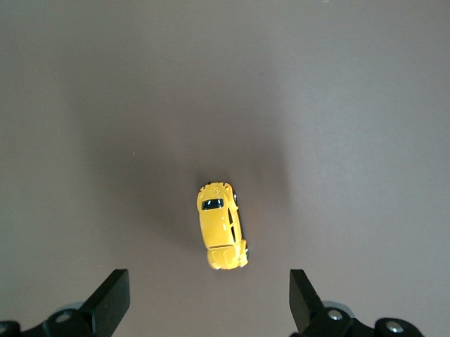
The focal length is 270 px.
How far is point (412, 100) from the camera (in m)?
0.28
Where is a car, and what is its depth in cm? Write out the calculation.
Position in the image: (222, 235)
Edges: (211, 182), (231, 269)
Apparent span = sqrt((231 - 211)**2 + (269 - 182)**2) = 89 px
True span ~ 10.5 cm
Distance = focal length * true span / apparent span = 270 * 10.5 / 89 = 31.9 cm
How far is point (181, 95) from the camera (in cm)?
32.8
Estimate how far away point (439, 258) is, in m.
0.29
